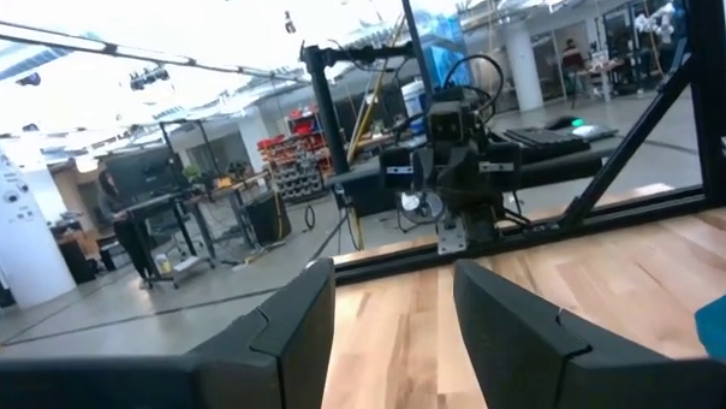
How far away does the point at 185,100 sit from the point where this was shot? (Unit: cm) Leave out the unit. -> 506.5
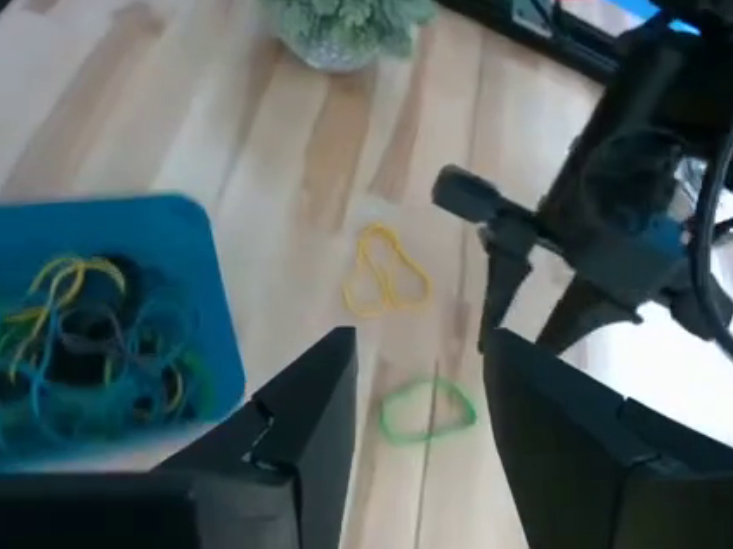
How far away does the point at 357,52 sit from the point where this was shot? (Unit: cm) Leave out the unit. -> 43.3
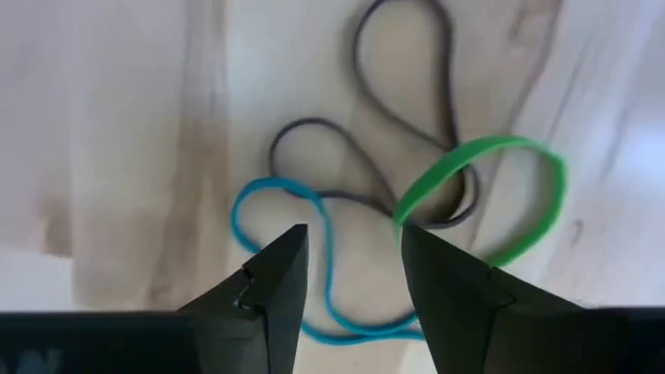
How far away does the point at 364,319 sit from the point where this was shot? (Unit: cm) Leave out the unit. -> 13.5
